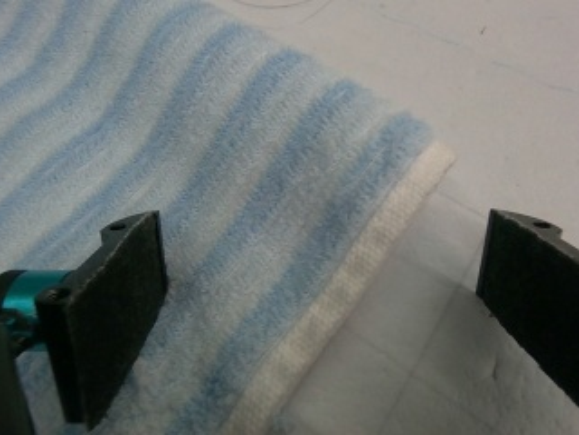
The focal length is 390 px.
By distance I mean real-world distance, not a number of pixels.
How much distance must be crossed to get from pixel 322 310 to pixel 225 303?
2.1 centimetres

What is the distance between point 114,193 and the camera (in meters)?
0.099

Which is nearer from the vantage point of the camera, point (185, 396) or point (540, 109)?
point (185, 396)

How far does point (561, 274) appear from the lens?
0.225 feet

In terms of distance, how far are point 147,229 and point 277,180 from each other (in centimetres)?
3.2

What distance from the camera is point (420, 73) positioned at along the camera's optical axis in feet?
0.443

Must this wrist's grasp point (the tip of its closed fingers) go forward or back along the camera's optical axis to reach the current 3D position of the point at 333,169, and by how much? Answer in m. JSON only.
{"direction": "back", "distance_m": 0.024}

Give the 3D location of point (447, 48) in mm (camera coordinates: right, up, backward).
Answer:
(56, 60, -141)

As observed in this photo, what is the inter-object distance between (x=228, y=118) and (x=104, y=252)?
47 millimetres

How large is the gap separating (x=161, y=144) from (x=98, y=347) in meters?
0.057

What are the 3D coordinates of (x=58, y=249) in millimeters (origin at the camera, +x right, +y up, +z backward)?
(-56, -8, -93)

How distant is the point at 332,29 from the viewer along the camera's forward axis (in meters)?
0.145

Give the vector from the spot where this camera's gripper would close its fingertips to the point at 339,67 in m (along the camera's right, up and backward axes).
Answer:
(0.011, 0.058, -0.024)

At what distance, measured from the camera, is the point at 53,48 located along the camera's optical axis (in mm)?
127

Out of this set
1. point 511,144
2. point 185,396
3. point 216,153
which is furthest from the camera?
point 511,144

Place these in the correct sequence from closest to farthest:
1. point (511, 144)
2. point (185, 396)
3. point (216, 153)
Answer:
point (185, 396)
point (216, 153)
point (511, 144)

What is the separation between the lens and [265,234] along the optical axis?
9.1cm

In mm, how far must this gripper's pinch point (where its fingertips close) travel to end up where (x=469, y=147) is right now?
57

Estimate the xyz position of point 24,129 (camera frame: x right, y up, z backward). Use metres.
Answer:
(-0.076, 0.025, -0.110)

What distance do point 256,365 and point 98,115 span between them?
8.4cm

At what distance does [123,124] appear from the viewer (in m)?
0.109

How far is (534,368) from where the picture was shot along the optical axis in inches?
3.64

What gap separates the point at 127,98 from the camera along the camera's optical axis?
0.366 ft

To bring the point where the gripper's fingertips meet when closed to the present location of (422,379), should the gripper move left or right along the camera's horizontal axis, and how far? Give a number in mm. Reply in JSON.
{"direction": "right", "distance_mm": 25}

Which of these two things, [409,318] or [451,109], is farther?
[451,109]

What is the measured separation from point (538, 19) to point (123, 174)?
6.15 inches

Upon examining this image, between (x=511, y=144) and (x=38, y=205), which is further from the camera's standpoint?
(x=511, y=144)
